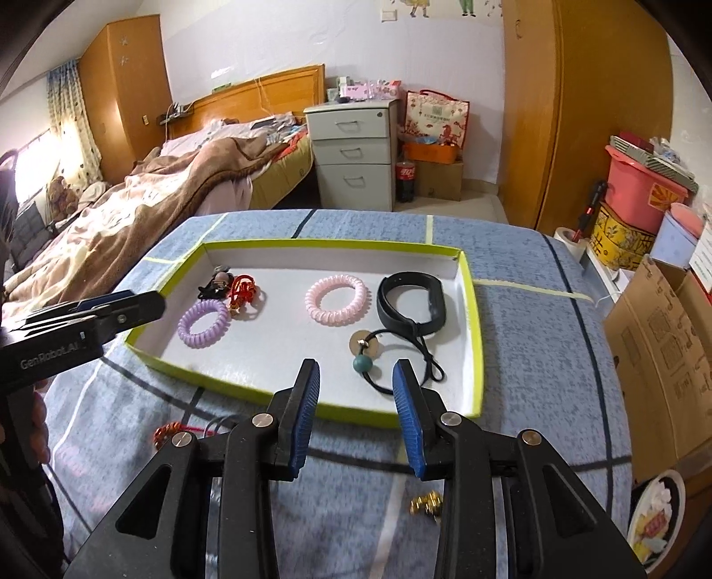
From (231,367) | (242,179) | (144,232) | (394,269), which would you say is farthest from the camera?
(242,179)

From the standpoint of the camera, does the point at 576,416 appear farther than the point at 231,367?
No

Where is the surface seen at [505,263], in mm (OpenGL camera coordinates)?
(155, 37, -248)

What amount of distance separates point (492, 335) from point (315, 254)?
17.2 cm

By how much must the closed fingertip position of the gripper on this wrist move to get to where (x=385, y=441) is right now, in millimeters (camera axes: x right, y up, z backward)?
(17, -48, -18)

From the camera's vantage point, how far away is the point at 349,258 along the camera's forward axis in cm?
25.0

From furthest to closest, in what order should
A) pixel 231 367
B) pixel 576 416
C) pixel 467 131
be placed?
pixel 467 131 > pixel 231 367 > pixel 576 416

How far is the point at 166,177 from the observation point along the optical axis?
3.263 feet

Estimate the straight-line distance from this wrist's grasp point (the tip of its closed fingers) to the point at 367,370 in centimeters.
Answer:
4.9

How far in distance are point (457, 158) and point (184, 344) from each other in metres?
1.555

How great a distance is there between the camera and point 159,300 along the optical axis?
0.173 metres

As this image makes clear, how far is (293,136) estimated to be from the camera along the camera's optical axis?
1.210 metres

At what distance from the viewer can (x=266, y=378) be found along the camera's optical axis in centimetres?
18.4

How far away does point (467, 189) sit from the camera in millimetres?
1527

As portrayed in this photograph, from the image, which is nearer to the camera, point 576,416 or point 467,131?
point 576,416

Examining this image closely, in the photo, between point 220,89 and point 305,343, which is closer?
point 305,343

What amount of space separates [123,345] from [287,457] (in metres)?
0.271

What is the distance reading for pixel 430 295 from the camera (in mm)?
207

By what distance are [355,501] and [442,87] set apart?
1722 mm

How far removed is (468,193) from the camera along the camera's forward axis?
4.869 ft

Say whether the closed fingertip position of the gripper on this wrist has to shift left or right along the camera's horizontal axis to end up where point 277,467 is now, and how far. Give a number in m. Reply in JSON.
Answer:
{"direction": "left", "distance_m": 0.022}

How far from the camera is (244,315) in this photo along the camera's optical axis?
0.752 feet

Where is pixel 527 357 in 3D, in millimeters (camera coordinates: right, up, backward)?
(130, -44, -173)

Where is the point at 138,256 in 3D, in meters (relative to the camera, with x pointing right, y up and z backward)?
(-0.517, 0.103, -0.500)

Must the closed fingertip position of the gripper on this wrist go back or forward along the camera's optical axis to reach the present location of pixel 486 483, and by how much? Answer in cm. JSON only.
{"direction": "back", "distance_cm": 8.0}

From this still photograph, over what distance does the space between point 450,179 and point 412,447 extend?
153.8 centimetres

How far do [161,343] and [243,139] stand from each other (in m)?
1.247
